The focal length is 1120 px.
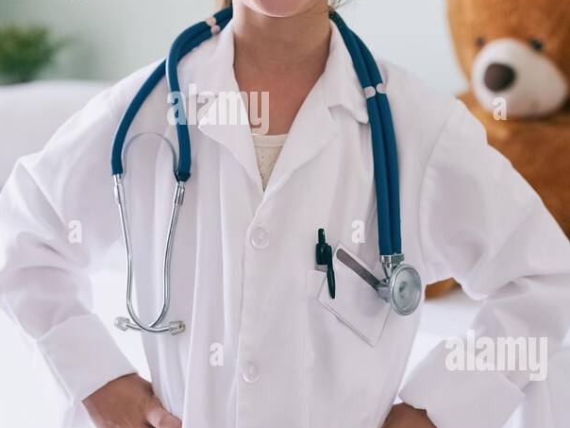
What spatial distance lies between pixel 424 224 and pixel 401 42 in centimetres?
97

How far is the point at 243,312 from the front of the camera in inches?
35.9

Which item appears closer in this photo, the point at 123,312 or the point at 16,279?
the point at 16,279

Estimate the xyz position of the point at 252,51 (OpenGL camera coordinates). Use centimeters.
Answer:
(-3, 14, -99)

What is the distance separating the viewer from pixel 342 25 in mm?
1019

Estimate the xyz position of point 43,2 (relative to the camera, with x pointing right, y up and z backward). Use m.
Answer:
(-0.56, 0.49, -2.54)

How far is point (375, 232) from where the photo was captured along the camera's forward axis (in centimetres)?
95

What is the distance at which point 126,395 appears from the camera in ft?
3.18

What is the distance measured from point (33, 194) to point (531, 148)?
79 cm

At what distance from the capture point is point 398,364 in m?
0.98

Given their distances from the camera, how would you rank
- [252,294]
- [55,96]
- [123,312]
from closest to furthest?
[252,294], [123,312], [55,96]

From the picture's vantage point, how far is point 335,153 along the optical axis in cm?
95

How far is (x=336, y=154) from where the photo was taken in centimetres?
95

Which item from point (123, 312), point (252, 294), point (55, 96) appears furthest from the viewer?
point (55, 96)

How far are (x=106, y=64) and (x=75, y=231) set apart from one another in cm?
145

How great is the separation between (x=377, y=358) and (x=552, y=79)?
74 centimetres

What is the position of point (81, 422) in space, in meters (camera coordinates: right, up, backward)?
(-0.18, -0.19, -1.01)

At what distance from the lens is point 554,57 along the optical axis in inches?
61.6

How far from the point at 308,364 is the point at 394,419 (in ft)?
0.31

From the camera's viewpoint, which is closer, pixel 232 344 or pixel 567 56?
pixel 232 344

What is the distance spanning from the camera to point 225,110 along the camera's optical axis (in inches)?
37.0

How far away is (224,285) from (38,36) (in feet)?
5.29
